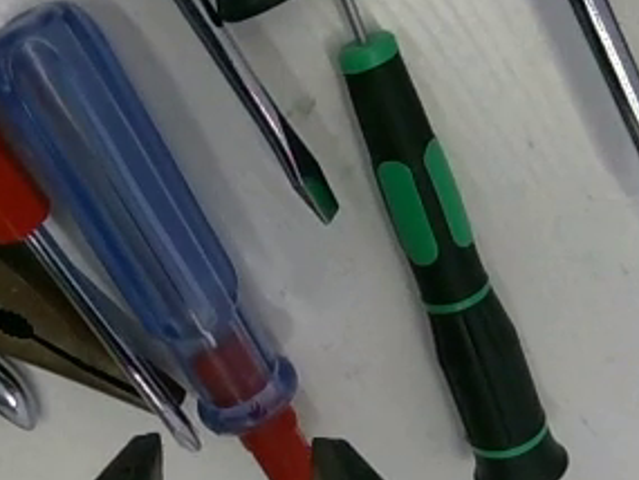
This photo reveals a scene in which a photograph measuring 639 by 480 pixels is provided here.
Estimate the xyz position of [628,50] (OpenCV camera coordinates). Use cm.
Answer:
(5.3, -3.2, 16.0)

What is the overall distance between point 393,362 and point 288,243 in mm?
36

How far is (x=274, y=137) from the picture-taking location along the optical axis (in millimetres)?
154

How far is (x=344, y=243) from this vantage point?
0.553ft

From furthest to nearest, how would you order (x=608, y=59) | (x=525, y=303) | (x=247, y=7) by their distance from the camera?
1. (x=525, y=303)
2. (x=608, y=59)
3. (x=247, y=7)

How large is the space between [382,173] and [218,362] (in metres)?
0.044

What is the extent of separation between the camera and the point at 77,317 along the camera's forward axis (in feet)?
0.523

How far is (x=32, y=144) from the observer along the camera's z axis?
0.457 ft

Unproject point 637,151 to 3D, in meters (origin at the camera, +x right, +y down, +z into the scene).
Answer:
(0.057, -0.016, 0.167)

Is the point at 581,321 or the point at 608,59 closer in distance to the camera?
the point at 608,59

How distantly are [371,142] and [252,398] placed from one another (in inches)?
2.02

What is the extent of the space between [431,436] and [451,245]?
0.054m

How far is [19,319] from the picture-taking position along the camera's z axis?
0.160 metres

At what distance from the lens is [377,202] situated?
166mm

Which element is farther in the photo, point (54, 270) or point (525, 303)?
point (525, 303)

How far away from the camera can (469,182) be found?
0.549 ft

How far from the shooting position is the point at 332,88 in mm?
156

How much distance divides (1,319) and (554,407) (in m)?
0.117

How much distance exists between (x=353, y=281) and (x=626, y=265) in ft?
0.180

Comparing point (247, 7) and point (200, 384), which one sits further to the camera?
point (200, 384)

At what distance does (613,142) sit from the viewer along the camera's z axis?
0.168 meters

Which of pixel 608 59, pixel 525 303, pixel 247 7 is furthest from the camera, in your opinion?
pixel 525 303

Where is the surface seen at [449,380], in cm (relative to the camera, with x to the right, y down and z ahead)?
(2.5, 2.7, 17.3)
